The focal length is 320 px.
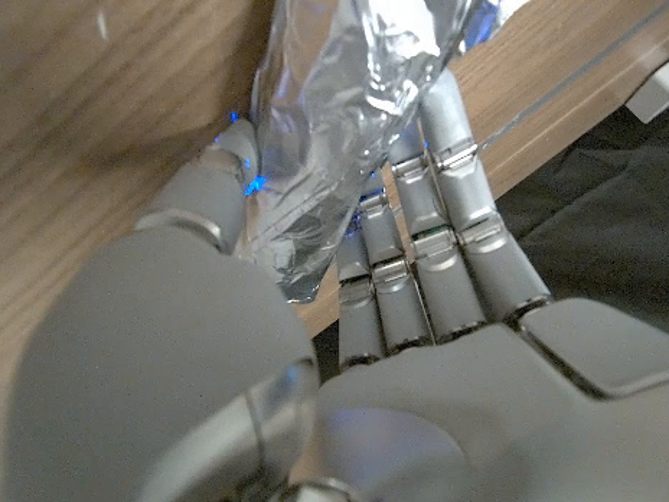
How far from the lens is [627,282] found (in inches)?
18.81

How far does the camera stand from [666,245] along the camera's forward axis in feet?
1.529

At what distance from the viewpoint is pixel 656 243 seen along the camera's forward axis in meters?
0.472

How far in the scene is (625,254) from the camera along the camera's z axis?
486 millimetres

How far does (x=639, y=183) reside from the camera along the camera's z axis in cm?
50.0

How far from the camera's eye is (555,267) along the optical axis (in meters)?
0.520

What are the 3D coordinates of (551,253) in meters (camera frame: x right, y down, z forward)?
(0.378, 0.004, 0.527)

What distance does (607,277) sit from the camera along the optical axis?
0.490m

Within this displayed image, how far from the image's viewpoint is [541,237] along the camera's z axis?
53.8 cm

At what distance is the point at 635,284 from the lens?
0.473 meters
